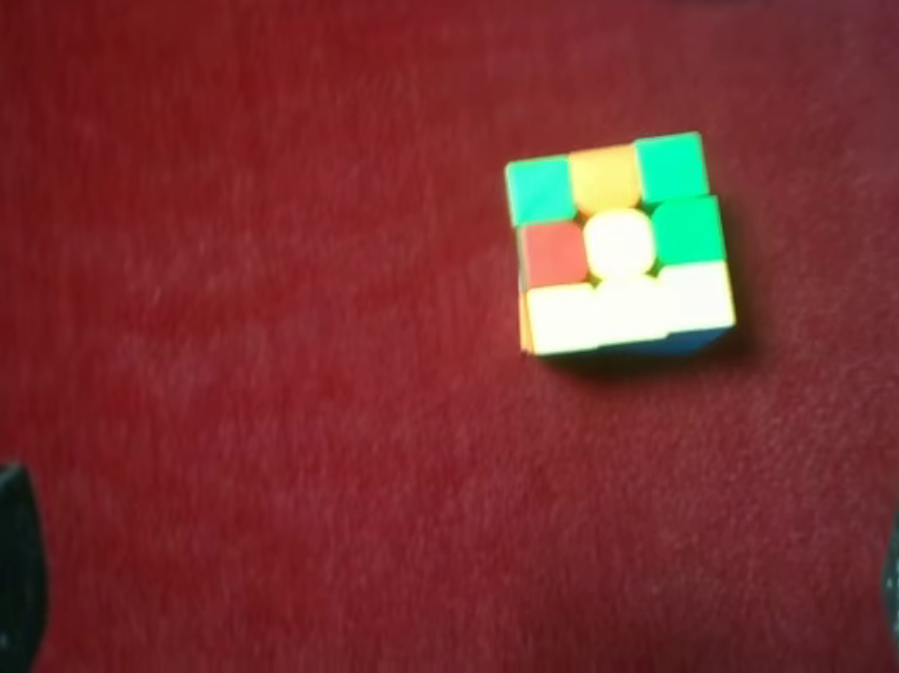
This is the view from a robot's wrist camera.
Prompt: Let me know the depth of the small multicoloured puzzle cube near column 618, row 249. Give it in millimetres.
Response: approximately 278 mm

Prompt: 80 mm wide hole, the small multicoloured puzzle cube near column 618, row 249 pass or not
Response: yes

